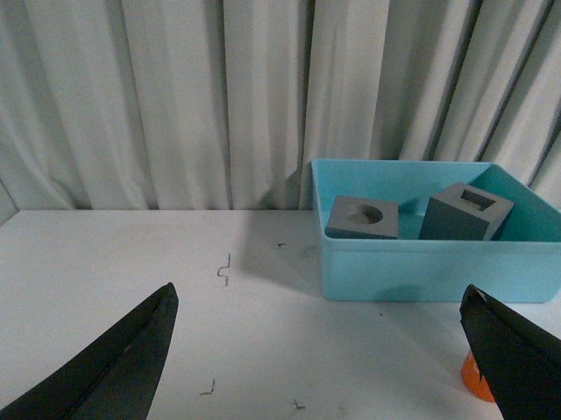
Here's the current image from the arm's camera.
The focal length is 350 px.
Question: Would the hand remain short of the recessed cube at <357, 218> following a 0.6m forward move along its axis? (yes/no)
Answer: no

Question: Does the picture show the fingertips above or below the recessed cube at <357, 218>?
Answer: In the picture, the fingertips are below the recessed cube at <357, 218>.

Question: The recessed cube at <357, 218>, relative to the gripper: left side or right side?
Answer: Pretty sure it's right.

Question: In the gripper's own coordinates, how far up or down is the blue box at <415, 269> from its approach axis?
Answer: It's 0.196m down in the gripper's frame.

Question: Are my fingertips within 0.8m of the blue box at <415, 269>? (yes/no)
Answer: yes

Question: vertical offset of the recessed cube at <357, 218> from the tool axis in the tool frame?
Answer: You'd move 0.177m down.

